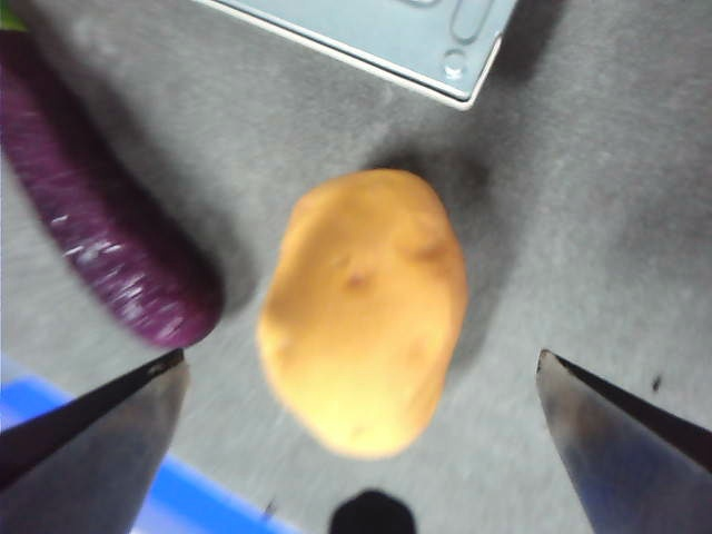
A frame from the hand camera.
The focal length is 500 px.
how long is the potato
[cm] -> The longest visible dimension of the potato is 8.9 centimeters.
For a two-finger grasp, how wide is the potato (cm)? -> The physical width of the potato comes out to 5.9 centimeters.
Give me the range from the camera to the potato. [cm] -> From the lens, the potato is about 13.9 centimeters away.
